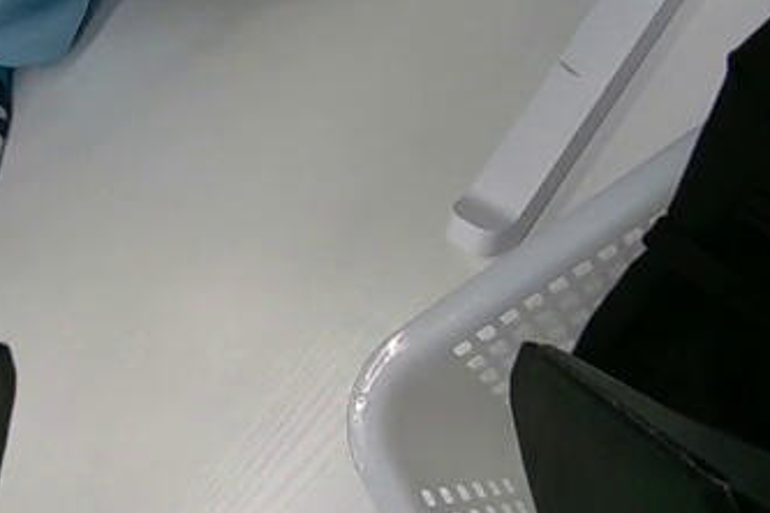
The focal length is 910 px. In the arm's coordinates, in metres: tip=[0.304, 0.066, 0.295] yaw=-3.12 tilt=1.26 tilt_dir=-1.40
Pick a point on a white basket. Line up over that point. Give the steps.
White basket: pixel (447, 447)
Going straight down, the gripper lands at: (541, 496)
Offset right in the image ≈ -0.023 m
Offset up in the image ≈ 0.014 m
Image right, in the arm's axes = (cos(yaw), sin(yaw)) = (cos(-3.12), sin(-3.12)) = (-1.000, -0.022)
Image up, in the arm's axes = (-sin(yaw), cos(yaw)) = (0.022, -1.000)
Move = offset right × image right + offset up × image up = -0.023 × (-1.000, -0.022) + 0.014 × (0.022, -1.000) = (0.023, -0.013) m
Goal = tip + move = (0.304, 0.066) + (0.023, -0.013) = (0.327, 0.053) m
Distance to move = √(0.023² + (-0.013)²) = 0.026 m
Already lined up (within 0.02 m)? 0.026 ≥ 0.02, so no
